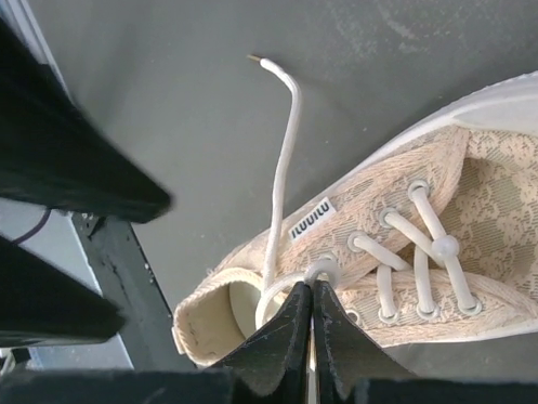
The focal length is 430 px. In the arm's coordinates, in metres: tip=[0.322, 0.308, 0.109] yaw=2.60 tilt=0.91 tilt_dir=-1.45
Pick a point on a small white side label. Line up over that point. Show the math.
Small white side label: at (325, 208)
Where the gripper would land: (355, 273)
Error right in the image ≈ -0.021 m
Error up in the image ≈ 0.023 m
Image right, in the arm's axes = (cos(yaw), sin(yaw)) = (cos(2.60), sin(2.60)) = (-0.857, 0.516)
Image up, in the arm's axes = (-sin(yaw), cos(yaw)) = (-0.516, -0.857)
Move = error right * image right + error up * image up = -0.021 * (-0.857, 0.516) + 0.023 * (-0.516, -0.857) = (0.006, -0.031) m
New position = tip + move = (0.322, 0.308) + (0.006, -0.031) = (0.328, 0.277) m
Length of the move = sqrt(0.006^2 + (-0.031)^2) = 0.032 m
Lined up before moving (within 0.02 m)? 0.032 >= 0.02, so no
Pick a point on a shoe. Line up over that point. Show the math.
Shoe: at (512, 216)
Where the gripper would land: (355, 273)
Error right in the image ≈ 0.051 m
Error up in the image ≈ 0.025 m
Image right, in the arm's axes = (cos(yaw), sin(yaw)) = (cos(2.60), sin(2.60)) = (-0.857, 0.516)
Image up, in the arm's axes = (-sin(yaw), cos(yaw)) = (-0.516, -0.857)
Move = error right * image right + error up * image up = 0.051 * (-0.857, 0.516) + 0.025 * (-0.516, -0.857) = (-0.057, 0.005) m
New position = tip + move = (0.322, 0.308) + (-0.057, 0.005) = (0.265, 0.313) m
Length of the move = sqrt((-0.057)^2 + 0.005^2) = 0.057 m
Lined up before moving (within 0.02 m)? 0.057 >= 0.02, so no
